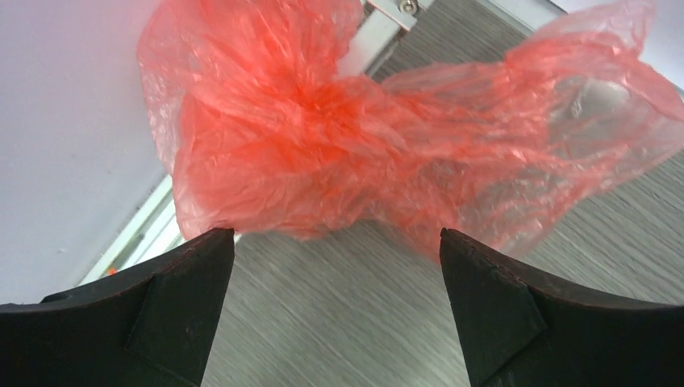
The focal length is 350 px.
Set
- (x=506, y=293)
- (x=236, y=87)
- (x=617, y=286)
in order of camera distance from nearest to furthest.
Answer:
(x=506, y=293) → (x=236, y=87) → (x=617, y=286)

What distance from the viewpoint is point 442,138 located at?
182mm

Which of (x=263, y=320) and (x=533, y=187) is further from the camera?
(x=263, y=320)

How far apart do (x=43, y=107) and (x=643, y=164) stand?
0.983ft

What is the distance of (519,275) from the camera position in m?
0.093

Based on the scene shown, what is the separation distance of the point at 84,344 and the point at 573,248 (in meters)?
0.222

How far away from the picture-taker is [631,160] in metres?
0.186

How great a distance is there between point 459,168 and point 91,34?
186mm

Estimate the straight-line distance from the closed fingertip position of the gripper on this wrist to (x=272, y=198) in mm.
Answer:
41

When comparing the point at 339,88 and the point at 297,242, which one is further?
the point at 297,242

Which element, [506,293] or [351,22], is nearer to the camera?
[506,293]

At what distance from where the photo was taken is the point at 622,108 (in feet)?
0.610

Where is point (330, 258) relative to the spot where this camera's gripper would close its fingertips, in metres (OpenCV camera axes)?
(-0.004, 0.020, 0.060)

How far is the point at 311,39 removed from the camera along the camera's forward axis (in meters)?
0.185

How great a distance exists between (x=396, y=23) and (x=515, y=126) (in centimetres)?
9.8

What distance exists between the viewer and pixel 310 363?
206mm

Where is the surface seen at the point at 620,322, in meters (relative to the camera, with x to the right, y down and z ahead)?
(0.043, 0.020, 0.054)

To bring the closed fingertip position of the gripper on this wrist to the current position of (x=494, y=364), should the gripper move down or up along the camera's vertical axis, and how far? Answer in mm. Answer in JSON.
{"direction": "down", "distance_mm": 30}

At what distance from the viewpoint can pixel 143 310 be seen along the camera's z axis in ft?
0.270

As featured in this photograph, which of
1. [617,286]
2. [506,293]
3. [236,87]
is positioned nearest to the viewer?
[506,293]

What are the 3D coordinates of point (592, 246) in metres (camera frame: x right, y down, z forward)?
(0.141, 0.028, 0.194)

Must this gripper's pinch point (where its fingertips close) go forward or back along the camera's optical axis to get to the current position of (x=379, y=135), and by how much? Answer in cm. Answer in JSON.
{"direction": "forward", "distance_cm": 2.7}

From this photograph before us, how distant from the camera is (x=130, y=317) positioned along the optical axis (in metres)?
0.077

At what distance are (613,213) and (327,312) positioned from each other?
0.566ft

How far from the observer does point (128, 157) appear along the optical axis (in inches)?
8.68

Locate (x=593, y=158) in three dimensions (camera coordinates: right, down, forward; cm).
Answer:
(13.6, -2.0, 18.6)

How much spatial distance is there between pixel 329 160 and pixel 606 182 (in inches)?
5.98
